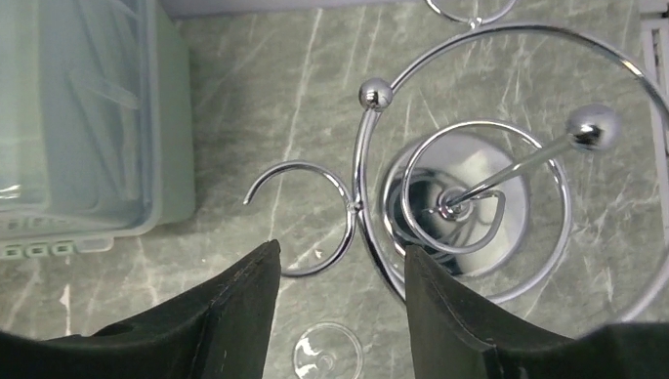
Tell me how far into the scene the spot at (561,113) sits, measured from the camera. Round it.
41cm
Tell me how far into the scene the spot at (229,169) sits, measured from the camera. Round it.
44cm
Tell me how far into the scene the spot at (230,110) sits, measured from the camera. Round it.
44cm
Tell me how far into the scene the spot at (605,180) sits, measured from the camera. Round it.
40cm
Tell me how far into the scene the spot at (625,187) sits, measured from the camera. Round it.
40cm
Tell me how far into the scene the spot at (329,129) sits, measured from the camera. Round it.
43cm
